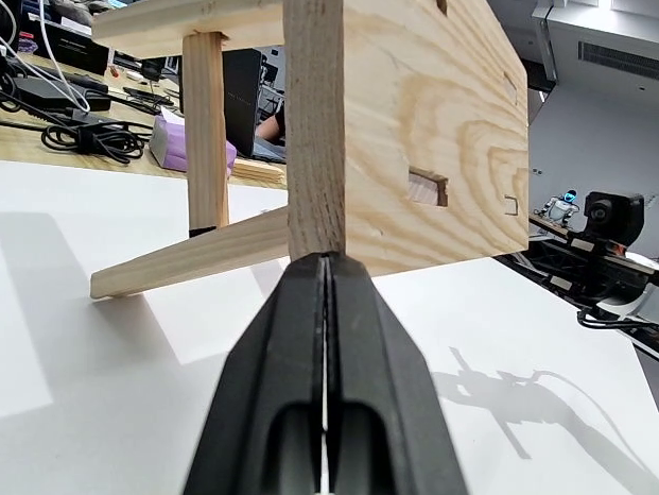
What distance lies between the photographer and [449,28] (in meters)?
0.152

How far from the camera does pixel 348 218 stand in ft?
0.326

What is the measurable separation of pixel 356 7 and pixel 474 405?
13.37 inches

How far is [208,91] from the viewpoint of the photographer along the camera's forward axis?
178 mm

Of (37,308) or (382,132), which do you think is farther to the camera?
(37,308)

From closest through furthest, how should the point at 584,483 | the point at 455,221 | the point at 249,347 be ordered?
the point at 249,347 < the point at 455,221 < the point at 584,483

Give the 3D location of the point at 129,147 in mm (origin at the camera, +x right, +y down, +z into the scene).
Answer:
(-339, -170, 549)

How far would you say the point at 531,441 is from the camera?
0.989ft

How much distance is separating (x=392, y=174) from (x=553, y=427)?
37.2 centimetres

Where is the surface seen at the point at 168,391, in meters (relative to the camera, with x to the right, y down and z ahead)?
(-0.100, 0.089, 0.198)

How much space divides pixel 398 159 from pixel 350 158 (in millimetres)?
27

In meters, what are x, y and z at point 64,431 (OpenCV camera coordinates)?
(-0.132, 0.092, 0.156)

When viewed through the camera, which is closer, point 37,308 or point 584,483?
point 37,308

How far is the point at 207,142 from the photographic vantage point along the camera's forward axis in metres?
0.181

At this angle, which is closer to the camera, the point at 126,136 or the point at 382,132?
the point at 382,132

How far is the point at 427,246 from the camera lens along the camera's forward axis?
0.134 meters

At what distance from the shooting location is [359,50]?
0.106 metres

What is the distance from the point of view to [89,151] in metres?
0.479

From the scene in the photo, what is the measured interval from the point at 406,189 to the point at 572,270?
0.249m

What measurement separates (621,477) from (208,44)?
1.663 feet

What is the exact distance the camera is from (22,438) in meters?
0.146

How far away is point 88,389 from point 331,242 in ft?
0.582

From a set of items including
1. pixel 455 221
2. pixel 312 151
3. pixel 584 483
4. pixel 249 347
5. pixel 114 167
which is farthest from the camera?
pixel 114 167
